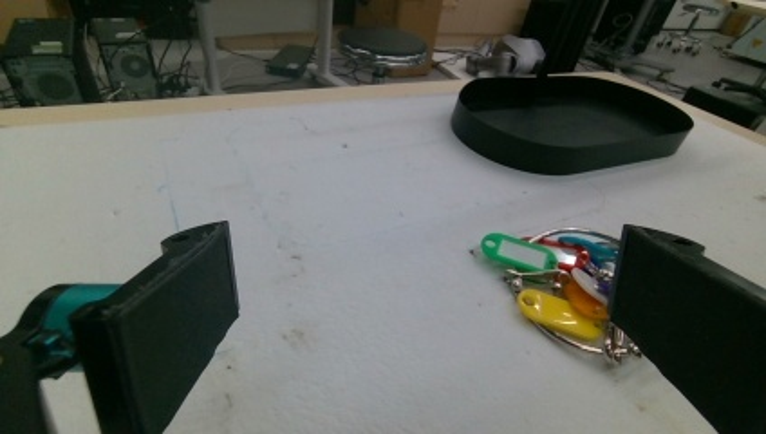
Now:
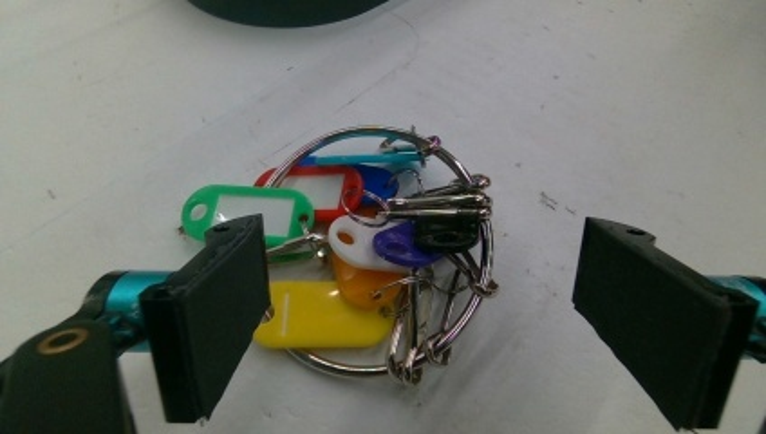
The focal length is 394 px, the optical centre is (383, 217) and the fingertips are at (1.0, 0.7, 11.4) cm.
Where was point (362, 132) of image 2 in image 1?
[582, 233]
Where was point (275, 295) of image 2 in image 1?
[531, 295]
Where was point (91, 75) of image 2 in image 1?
[414, 165]
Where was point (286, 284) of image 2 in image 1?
[537, 291]
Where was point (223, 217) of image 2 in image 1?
[504, 251]
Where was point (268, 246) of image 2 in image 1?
[530, 270]
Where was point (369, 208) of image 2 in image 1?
[591, 270]
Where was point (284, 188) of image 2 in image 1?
[542, 246]
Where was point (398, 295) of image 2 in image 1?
[607, 318]
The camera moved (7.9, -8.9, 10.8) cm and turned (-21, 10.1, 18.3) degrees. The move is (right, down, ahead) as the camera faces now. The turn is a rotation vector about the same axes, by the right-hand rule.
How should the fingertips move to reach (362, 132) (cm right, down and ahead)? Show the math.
Same point in image 1: (582, 233)
Lens distortion: small
With the camera's turn undone = (582, 233) rotated by (21, -10.1, -18.3) degrees = (485, 35)
Shift in x = 485 - 362 = 123 px
Pixels from centre = 485 - 383 = 102 px
Depth = (focal length · move right - pixels from centre · move ahead) / shift = (394 · 7.9 - 102 · 10.8) / 123 = (3112.6 - 1101.6) / 123 = 2011 / 123 = 16.3 cm
Right of the camera = (x - centre x) · depth / focal length = (362 - 383) · 16.3 / 394 = -0.9 cm
Down from the camera = (y - centre y) · depth / focal length = (132 - 217) · 16.3 / 394 = -3.5 cm
From the fingertips = (right, down, depth) - fingertips = (-0.9, -3.5, 16.3) - (1.0, 0.7, 11.4) = (-1.9, -4.2, 4.9) cm
Would closing now pinch that exact spot? no
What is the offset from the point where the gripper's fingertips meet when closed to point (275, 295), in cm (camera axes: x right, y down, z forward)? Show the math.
Same point in image 1: (531, 295)
Lens distortion: small
With the camera's turn undone = (531, 295) rotated by (21, -10.1, -18.3) degrees = (451, 113)
Shift in y = 113 - 295 = -182 px
Pixels from centre = 113 - 217 = -104 px
Depth = (focal length · move down - pixels from centre · move ahead) / shift = (394 · (-8.9) - (-104) · 10.8) / (-182) = (-3506.6 - (-1123.2)) / (-182) = -2383.4 / (-182) = 13.1 cm
Right of the camera = (x - centre x) · depth / focal length = (275 - 383) · 13.1 / 394 = -3.6 cm
Down from the camera = (y - centre y) · depth / focal length = (295 - 217) · 13.1 / 394 = 2.6 cm
From the fingertips = (right, down, depth) - fingertips = (-3.6, 2.6, 13.1) - (1.0, 0.7, 11.4) = (-4.6, 1.9, 1.7) cm
Would closing now pinch that exact spot? no
